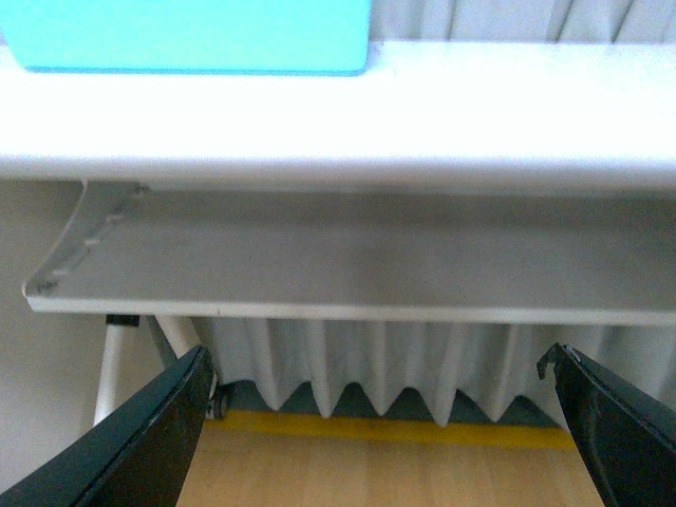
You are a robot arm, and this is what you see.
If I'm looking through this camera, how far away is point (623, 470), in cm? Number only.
7.8
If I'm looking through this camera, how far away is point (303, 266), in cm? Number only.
47.3
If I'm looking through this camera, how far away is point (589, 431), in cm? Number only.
8.5
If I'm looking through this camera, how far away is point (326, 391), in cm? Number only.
87.6
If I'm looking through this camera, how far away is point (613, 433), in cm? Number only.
8.0
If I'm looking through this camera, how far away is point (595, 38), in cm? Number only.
53.2
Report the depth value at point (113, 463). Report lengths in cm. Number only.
6.4
